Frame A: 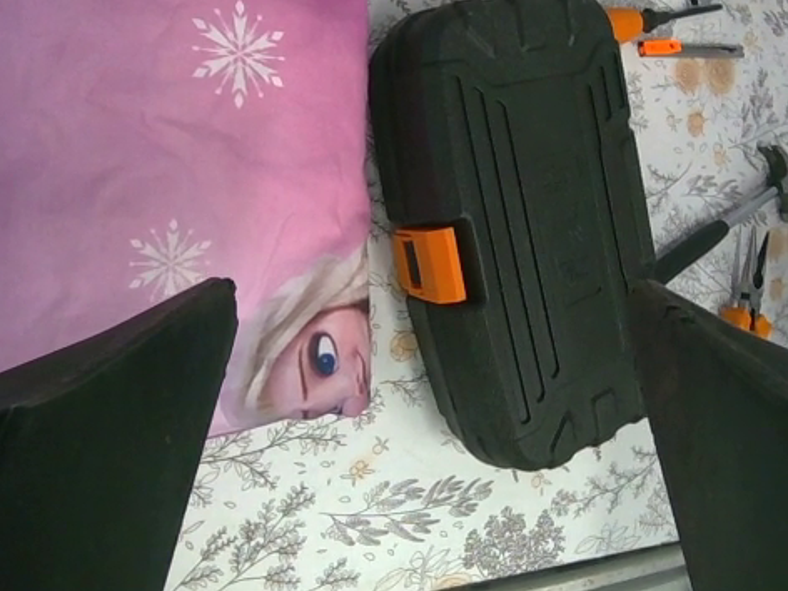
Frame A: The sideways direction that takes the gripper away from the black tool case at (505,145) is left.
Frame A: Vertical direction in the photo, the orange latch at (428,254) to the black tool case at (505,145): up.
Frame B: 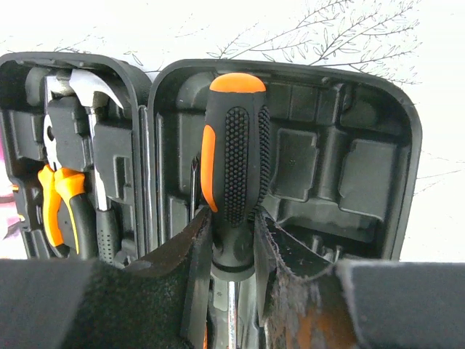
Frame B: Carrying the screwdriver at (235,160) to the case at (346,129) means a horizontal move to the right in the frame.
